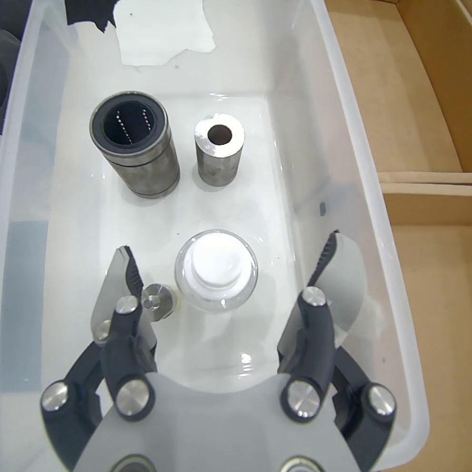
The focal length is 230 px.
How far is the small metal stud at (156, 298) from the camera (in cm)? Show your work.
Actual span ~ 2.5 cm
Endpoints: (150, 284), (166, 317)
Apparent span = sqrt((166 - 150)**2 + (317 - 284)**2) = 37 px
Depth = focal length * actual span / apparent span = 230 * 2.5 / 37 = 15.5 cm
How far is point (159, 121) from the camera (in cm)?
15.0
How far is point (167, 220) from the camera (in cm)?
21.0
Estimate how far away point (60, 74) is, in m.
0.16
